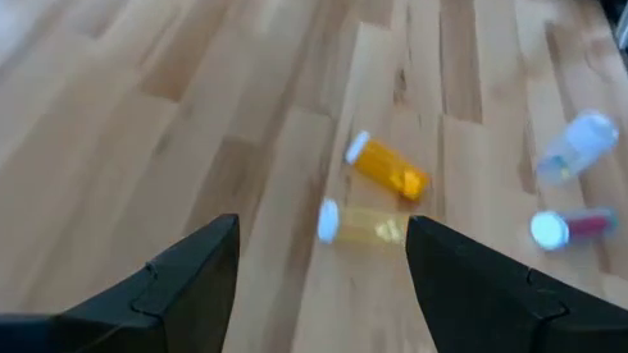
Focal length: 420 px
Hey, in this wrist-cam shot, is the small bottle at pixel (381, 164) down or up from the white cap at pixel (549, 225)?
Up.

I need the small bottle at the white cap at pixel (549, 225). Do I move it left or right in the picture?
Right.

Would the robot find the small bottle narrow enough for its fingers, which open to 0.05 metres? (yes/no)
Yes.

